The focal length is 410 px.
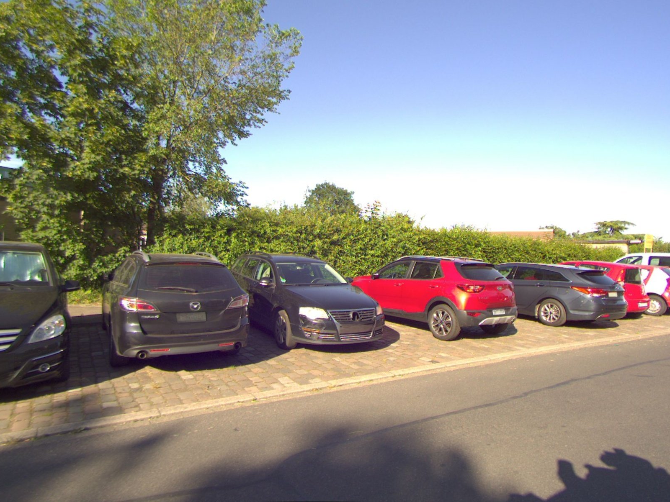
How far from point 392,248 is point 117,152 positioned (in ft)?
30.7

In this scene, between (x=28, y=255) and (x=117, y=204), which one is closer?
(x=28, y=255)

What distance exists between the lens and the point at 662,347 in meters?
7.69

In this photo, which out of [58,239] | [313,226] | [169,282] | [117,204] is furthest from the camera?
[313,226]

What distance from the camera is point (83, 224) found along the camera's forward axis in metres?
10.9

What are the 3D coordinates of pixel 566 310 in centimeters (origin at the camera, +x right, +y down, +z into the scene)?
(538, 133, 986)

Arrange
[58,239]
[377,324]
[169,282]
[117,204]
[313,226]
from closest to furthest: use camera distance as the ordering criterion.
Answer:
1. [169,282]
2. [377,324]
3. [58,239]
4. [117,204]
5. [313,226]

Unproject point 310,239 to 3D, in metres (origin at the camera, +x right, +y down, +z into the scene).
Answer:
(-0.77, -0.35, 12.98)

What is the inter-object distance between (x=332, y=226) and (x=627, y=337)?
26.8 ft

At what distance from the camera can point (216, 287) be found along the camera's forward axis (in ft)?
17.1

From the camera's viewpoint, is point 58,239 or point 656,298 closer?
point 58,239

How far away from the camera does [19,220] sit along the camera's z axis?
413 inches

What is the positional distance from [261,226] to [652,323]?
1057 centimetres

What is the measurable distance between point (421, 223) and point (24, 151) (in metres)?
13.2

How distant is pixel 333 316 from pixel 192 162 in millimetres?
9071

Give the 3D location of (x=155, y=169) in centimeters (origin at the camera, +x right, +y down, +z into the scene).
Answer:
(-474, -206, 1066)

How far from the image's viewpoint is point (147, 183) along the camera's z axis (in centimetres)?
1208

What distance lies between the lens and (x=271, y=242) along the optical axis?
12.1 meters

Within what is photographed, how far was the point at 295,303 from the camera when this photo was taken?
643cm

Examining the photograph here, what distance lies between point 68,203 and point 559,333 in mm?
11341

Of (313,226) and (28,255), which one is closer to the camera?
(28,255)

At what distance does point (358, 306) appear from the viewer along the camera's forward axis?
256 inches

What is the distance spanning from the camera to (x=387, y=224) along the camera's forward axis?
14952 millimetres
